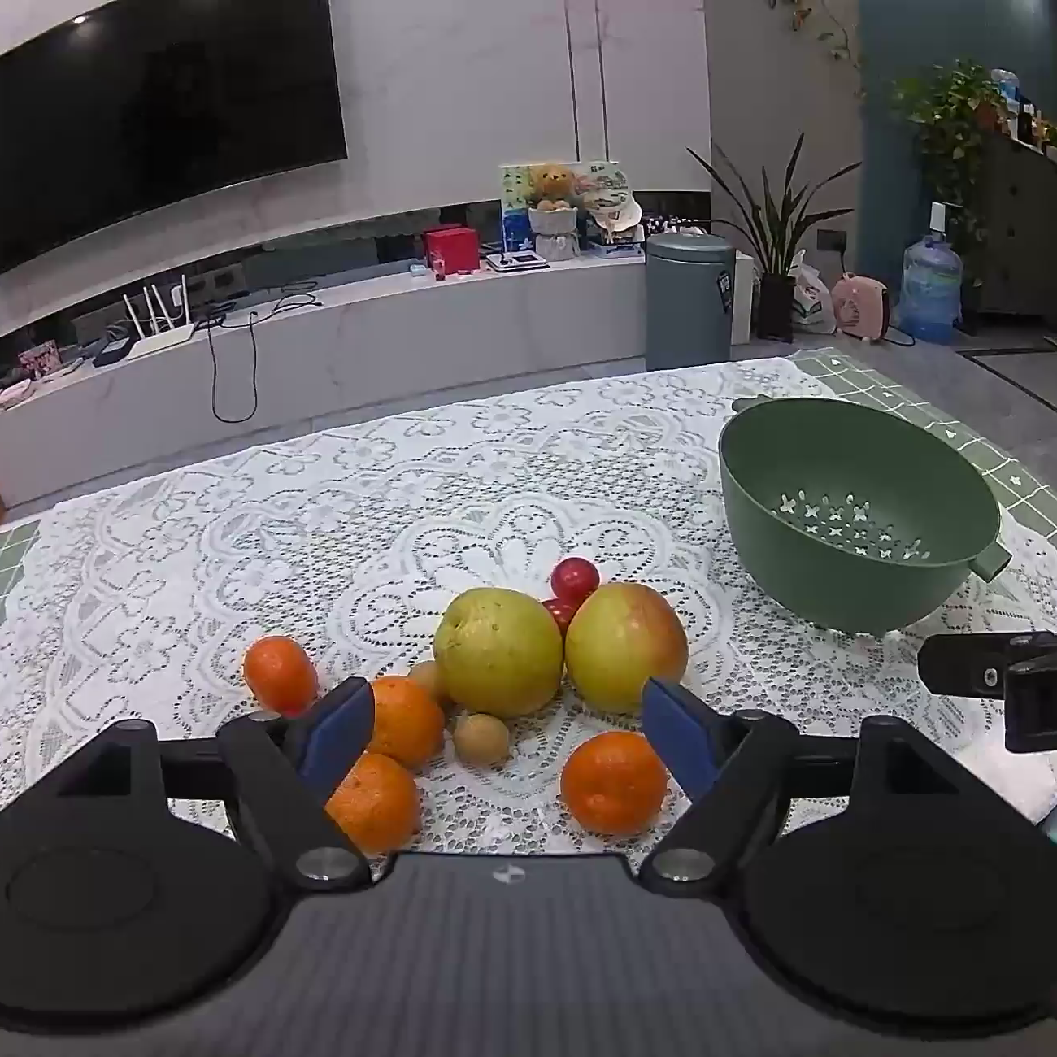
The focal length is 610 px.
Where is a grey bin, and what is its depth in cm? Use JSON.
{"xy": [689, 302], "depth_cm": 148.0}
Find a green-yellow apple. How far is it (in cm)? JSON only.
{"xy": [498, 641], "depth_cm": 28.1}
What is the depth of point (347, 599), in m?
0.40
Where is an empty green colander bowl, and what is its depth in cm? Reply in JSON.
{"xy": [757, 456], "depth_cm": 41.0}
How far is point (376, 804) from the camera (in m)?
0.24
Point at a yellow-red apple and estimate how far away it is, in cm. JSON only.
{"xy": [627, 647], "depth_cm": 28.3}
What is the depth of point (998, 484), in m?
0.45
